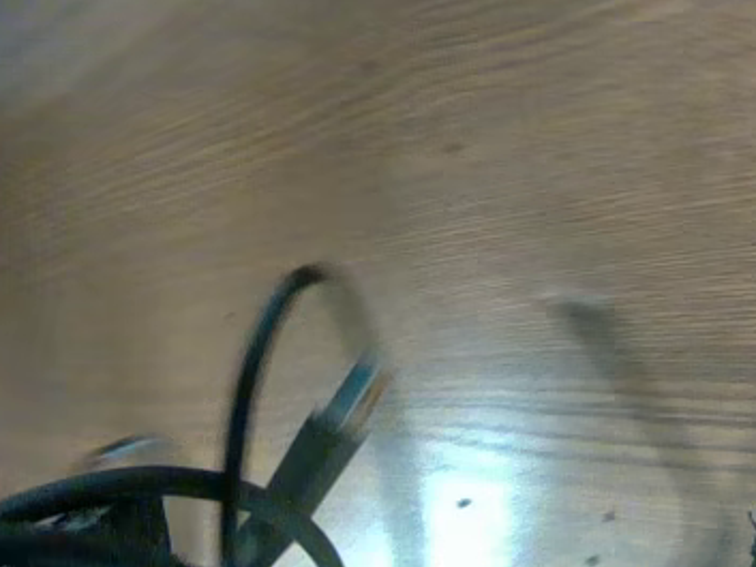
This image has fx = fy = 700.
Q: what's the side-to-side gap from the fingers to the plug at (345, 416)
In cm, please. Just the number. Count right as positive.
A: -7.3
Q: What is the depth gap between the gripper fingertips and the plug at (345, 416), along the approach direction only in cm? Just the number.
A: 25.3
